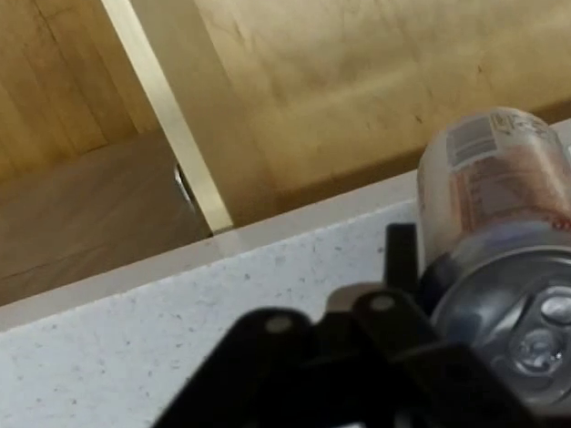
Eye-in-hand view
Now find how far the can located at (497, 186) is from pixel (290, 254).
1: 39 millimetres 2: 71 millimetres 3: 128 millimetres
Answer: 3
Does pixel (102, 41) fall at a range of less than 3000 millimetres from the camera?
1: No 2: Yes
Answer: 2
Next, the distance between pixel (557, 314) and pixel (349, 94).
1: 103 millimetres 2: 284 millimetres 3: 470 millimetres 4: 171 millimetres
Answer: 2
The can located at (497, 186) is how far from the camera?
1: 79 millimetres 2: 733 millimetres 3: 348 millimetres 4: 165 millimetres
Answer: 4
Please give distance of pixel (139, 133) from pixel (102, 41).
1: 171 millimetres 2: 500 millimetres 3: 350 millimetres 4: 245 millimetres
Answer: 1
